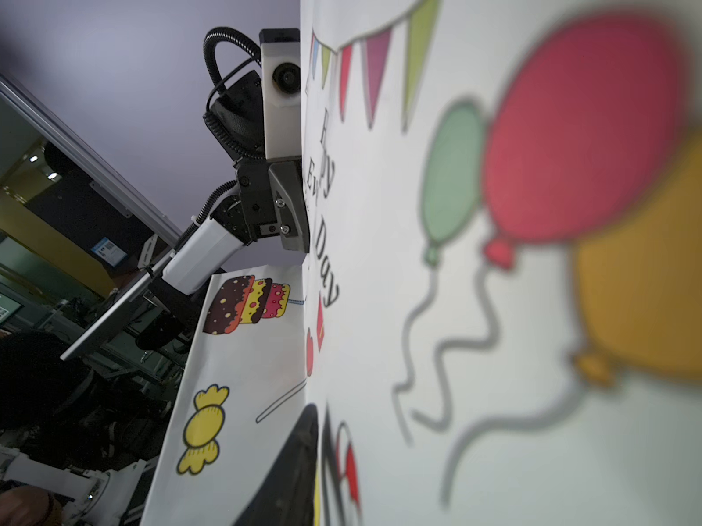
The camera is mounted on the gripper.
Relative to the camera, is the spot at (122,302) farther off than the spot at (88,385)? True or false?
false
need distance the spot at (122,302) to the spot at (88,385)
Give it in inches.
83.1 inches
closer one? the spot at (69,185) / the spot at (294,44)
the spot at (294,44)
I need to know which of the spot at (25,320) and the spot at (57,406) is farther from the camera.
the spot at (25,320)
